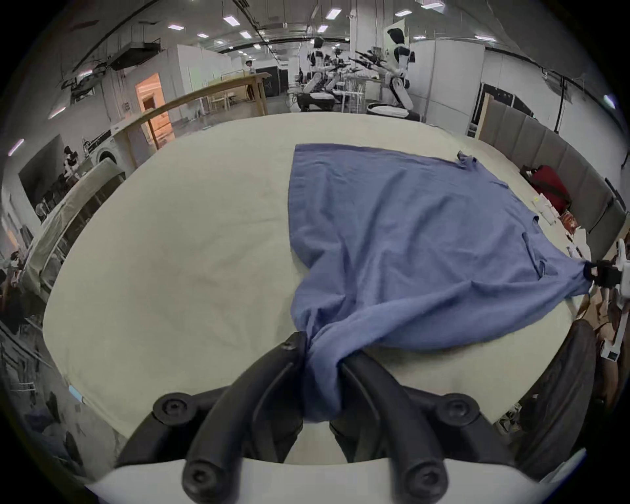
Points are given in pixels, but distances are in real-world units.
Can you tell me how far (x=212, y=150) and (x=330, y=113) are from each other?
2.020ft

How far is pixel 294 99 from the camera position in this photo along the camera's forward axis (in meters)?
2.865

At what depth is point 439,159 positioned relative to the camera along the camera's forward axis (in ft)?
1.263

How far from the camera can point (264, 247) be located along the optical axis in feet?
0.680

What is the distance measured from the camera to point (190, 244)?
21.7 cm

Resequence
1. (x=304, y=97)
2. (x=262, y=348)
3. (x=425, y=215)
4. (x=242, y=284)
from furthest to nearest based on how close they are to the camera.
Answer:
(x=304, y=97), (x=425, y=215), (x=242, y=284), (x=262, y=348)

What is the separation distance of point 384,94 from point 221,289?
4973 millimetres

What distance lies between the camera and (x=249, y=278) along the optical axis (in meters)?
0.182

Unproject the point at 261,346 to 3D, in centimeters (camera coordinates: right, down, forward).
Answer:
(-4.5, 7.9, 14.1)

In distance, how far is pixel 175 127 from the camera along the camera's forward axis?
13.644ft

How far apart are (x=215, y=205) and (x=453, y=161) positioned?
1.999 feet

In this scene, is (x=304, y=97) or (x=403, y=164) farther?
(x=304, y=97)

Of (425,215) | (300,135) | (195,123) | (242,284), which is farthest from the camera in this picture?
(195,123)

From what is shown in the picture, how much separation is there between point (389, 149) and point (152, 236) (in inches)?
21.97

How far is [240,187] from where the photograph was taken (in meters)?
0.299

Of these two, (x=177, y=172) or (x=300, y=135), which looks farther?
(x=300, y=135)

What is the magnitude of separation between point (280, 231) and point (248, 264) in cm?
5.7

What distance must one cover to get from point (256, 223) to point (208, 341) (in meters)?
0.154

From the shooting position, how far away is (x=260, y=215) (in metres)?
0.245

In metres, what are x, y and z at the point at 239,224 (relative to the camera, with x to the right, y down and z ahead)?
(-0.102, -0.038, 0.235)

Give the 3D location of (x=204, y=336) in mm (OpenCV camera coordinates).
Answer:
(-103, 78, 143)

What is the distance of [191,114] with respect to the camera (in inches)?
160.89

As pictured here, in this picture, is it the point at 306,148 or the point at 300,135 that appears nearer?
the point at 306,148
